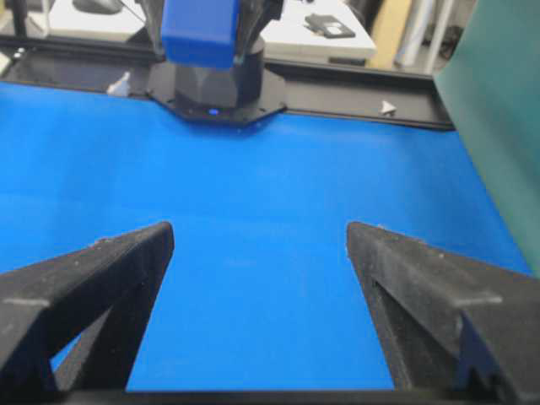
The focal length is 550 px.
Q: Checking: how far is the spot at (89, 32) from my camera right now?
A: 104.6 centimetres.
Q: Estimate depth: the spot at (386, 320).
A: 13.1 centimetres.
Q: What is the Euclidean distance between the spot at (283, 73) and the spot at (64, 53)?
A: 34.0 centimetres.
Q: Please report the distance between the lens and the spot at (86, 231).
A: 53.8 centimetres.
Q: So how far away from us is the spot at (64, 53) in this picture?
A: 83.2 centimetres.
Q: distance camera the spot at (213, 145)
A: 70.1 centimetres.
